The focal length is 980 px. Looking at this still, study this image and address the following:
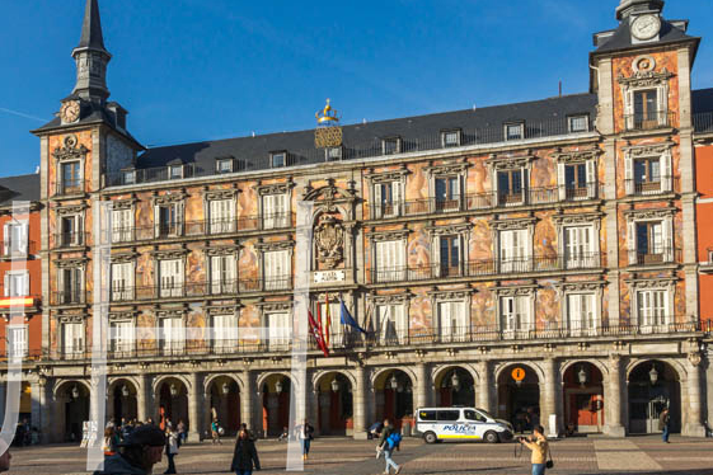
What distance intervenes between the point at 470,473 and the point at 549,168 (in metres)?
25.9

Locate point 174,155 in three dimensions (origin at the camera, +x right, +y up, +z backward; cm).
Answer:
(-1190, 536, -6349)

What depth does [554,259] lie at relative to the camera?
171ft

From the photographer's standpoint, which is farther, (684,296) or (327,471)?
(684,296)

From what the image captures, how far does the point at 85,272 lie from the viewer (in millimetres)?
59790

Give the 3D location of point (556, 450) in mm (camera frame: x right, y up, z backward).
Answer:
(7796, -8312, -39267)

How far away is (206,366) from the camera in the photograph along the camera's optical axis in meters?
56.8

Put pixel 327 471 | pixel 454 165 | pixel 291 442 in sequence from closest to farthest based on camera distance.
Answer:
pixel 327 471 < pixel 291 442 < pixel 454 165

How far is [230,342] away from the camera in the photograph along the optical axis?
56.9 m

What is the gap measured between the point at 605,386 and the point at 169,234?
26496 mm

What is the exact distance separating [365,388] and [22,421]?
70.5ft

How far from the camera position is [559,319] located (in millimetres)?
51673

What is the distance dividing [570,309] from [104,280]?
90.2 ft

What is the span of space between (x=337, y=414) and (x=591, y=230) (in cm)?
1822

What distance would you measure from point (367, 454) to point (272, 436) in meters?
17.6

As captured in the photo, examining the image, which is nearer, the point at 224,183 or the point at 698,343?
the point at 698,343

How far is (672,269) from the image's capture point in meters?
49.8

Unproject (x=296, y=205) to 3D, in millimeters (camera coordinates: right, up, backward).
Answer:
(-3460, 1878, -56549)

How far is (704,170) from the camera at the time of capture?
4985 cm

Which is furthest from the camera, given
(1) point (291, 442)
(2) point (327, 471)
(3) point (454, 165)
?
(3) point (454, 165)

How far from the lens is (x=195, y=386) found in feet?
187

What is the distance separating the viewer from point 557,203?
5186cm
